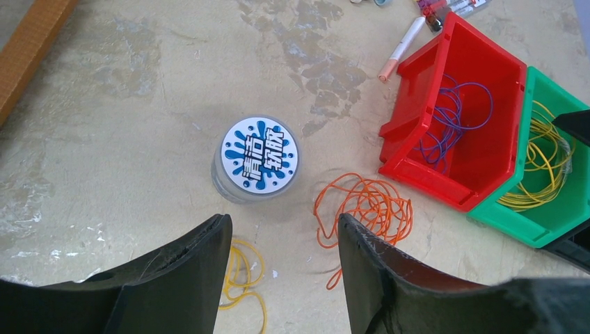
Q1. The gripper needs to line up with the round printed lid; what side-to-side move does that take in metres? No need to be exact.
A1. Left 0.02 m

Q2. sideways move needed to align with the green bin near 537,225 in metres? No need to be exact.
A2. Right 0.29 m

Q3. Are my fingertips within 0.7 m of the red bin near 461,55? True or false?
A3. True

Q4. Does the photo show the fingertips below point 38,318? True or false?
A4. False

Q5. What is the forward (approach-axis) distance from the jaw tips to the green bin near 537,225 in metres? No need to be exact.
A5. Approximately 0.10 m

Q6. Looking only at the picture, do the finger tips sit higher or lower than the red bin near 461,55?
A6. Lower

